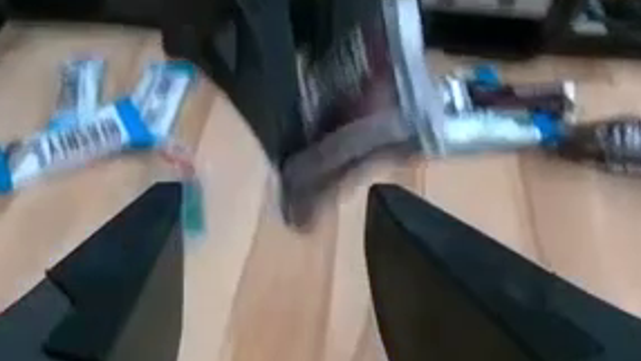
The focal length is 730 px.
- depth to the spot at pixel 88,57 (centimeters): 50.4
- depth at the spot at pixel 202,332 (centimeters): 32.5
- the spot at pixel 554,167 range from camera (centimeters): 42.9
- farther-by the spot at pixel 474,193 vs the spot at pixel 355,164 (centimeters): 25.9
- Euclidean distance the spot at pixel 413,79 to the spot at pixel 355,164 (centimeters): 2.1
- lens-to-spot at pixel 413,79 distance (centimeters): 13.6
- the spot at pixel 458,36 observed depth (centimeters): 25.4
